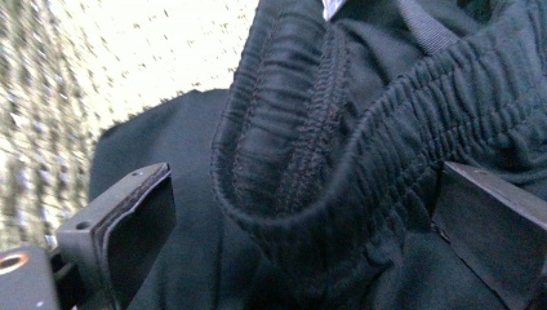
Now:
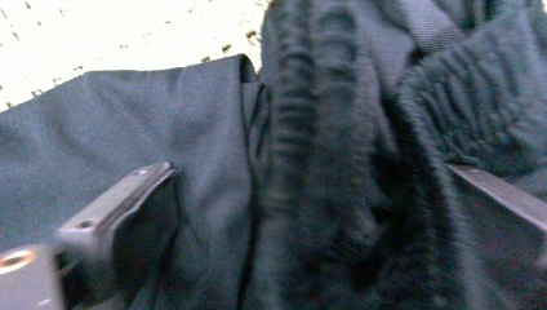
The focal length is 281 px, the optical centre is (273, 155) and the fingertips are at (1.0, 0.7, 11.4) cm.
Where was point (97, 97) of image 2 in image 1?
[189, 111]
